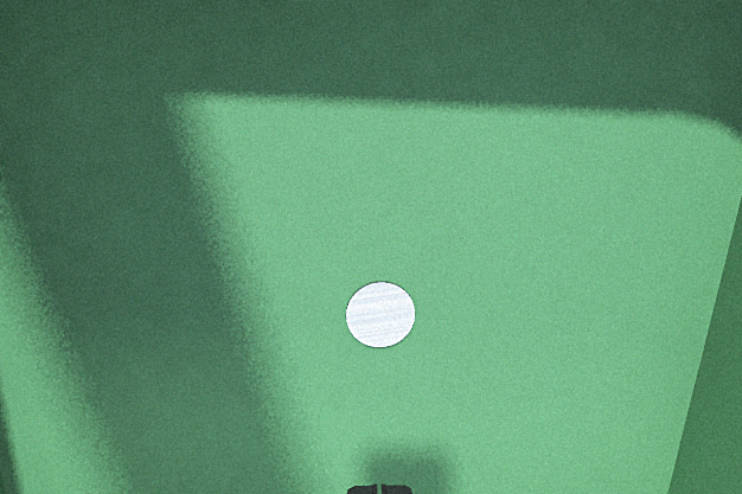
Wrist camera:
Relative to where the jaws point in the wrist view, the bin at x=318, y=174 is 5 cm up.
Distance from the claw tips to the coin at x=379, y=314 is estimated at 10 cm.
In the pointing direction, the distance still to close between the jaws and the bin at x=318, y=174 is 10 cm.
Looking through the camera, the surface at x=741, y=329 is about 21 cm away.
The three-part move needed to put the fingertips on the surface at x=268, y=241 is 4 cm to the left, 3 cm up and 10 cm forward.
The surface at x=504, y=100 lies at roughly 19 cm from the camera.
